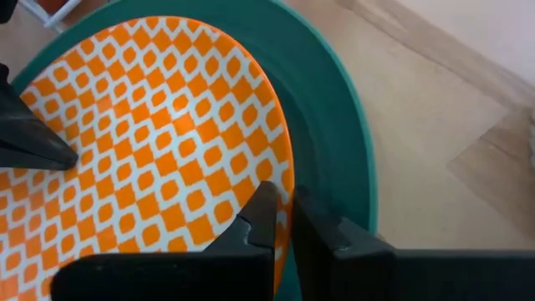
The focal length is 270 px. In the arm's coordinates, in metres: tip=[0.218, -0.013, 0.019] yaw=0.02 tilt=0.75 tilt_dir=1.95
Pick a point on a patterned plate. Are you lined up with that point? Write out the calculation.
Patterned plate: pixel (155, 96)
Spot straight below the gripper: (308, 204)
Gap right in the image ≈ -0.082 m
Gap up in the image ≈ 0.061 m
Image right, in the arm's axes = (cos(yaw), sin(yaw)) = (cos(0.02), sin(0.02)) = (1.000, 0.020)
Image up, in the arm's axes = (-sin(yaw), cos(yaw)) = (-0.020, 1.000)
Move = gap right × image right + gap up × image up = -0.082 × (1.000, 0.020) + 0.061 × (-0.020, 1.000) = (-0.083, 0.059) m
Target = tip + move = (0.218, -0.013) + (-0.083, 0.059) = (0.135, 0.046) m
Distance to move = √((-0.083)² + 0.059²) = 0.102 m
Lined up (within 0.02 m)? 0.102 ≥ 0.02, so no
